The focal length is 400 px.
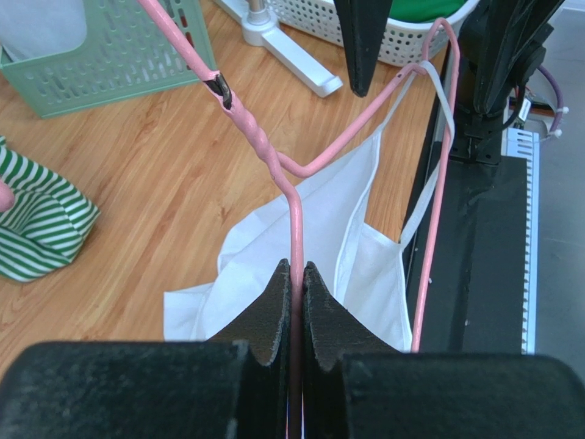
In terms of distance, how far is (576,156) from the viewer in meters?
0.488

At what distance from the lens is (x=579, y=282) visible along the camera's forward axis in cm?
40.8

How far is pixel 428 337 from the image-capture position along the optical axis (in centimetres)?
39.0

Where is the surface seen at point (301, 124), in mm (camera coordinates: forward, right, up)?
(536, 13, 127)

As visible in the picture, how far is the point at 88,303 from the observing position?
0.428 meters

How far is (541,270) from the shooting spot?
1.369ft

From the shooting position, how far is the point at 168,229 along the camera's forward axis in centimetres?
46.7

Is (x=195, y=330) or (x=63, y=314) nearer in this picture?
(x=195, y=330)

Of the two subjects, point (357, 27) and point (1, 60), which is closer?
point (357, 27)

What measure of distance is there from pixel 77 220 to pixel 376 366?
1.493ft

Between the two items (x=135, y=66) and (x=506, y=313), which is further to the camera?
(x=135, y=66)

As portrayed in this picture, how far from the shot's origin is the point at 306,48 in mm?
610

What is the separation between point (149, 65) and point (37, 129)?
0.593 feet

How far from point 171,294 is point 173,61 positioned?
325 mm

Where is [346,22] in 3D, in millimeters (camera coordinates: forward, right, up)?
(204, 28, 102)

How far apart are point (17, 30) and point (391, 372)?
62.2cm

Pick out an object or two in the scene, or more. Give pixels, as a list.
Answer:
- wire (296, 214)

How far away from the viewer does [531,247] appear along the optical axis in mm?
431
